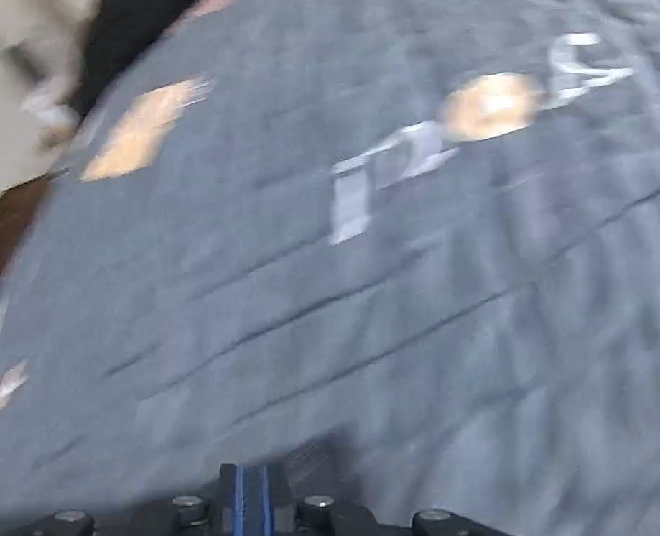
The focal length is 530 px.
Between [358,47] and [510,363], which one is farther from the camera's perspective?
[358,47]

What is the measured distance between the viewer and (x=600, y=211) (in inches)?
8.45

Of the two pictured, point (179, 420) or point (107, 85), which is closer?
point (179, 420)

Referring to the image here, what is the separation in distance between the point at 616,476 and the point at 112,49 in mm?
1373

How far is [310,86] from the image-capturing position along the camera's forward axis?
46.1cm

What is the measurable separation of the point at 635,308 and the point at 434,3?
1.151 feet

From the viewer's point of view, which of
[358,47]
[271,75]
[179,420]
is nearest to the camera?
[179,420]

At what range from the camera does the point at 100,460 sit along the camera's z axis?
0.317m

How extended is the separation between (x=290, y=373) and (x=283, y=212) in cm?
12.9

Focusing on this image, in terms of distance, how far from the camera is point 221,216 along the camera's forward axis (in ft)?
1.343

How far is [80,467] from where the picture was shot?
0.324 meters

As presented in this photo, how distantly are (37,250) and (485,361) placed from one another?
0.714 meters

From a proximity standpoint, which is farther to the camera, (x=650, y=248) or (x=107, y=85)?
(x=107, y=85)

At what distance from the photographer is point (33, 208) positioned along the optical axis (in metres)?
1.028

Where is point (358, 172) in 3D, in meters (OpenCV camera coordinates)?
(0.019, -0.061, 0.338)

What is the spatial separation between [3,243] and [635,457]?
3.951 feet

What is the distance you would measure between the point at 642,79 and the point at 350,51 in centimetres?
27.9

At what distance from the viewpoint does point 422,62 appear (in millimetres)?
377

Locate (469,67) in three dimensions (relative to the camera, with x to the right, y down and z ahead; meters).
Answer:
(0.096, -0.137, 0.338)

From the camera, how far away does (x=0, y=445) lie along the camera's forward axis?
423 millimetres

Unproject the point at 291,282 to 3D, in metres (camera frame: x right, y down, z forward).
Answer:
(-0.023, 0.008, 0.313)

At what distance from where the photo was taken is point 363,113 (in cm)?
37.9

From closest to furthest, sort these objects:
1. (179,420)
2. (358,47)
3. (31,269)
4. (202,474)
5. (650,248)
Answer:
(650,248) → (202,474) → (179,420) → (358,47) → (31,269)
